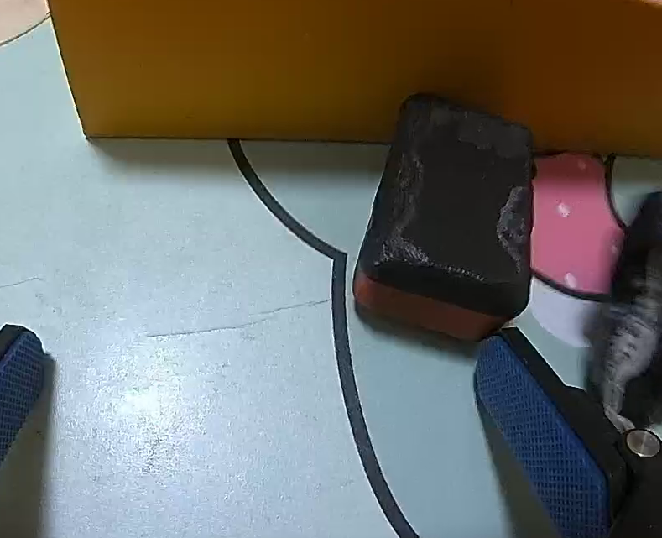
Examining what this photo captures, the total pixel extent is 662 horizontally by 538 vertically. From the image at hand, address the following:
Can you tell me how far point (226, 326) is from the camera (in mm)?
129

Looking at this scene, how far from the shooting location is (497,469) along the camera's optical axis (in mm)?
120

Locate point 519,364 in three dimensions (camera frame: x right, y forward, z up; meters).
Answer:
(0.041, 0.105, -0.021)

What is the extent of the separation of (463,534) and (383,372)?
0.154ft

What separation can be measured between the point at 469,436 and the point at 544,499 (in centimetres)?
3.7

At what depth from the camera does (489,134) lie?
13.8cm

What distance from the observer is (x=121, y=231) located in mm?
137

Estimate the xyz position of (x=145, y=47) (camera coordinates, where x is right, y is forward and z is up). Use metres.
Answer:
(-0.050, 0.125, 0.060)

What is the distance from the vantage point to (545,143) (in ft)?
0.577

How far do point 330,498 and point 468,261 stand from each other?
6.2 centimetres

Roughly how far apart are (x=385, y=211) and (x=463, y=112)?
0.044m

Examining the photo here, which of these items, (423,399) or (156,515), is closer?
(156,515)

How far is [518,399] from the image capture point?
0.340ft

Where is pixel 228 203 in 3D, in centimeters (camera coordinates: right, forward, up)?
(-3.0, 14.8, 1.9)

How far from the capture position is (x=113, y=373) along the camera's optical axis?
0.117 metres

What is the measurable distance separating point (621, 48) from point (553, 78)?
0.027 metres

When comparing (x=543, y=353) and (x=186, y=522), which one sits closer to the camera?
(x=186, y=522)

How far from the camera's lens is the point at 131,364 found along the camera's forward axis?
119 millimetres

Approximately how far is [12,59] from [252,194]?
0.121 meters

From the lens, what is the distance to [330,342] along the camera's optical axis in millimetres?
131

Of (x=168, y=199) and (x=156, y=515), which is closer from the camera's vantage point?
(x=156, y=515)
